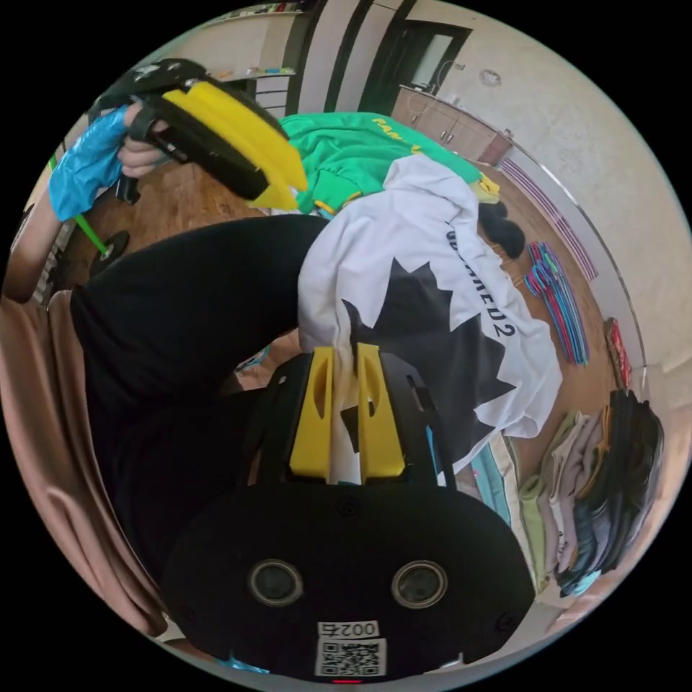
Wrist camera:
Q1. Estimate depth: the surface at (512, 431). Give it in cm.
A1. The surface at (512, 431) sits about 29.6 cm away.

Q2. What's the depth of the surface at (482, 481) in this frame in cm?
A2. Maybe 31.6 cm.

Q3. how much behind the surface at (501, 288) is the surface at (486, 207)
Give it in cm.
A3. Around 13.6 cm deeper.

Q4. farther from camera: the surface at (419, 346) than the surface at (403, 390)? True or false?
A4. true

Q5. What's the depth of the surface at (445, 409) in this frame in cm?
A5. Looks like 26.0 cm.

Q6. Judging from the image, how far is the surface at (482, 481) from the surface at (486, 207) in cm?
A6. 81.0 cm or so.

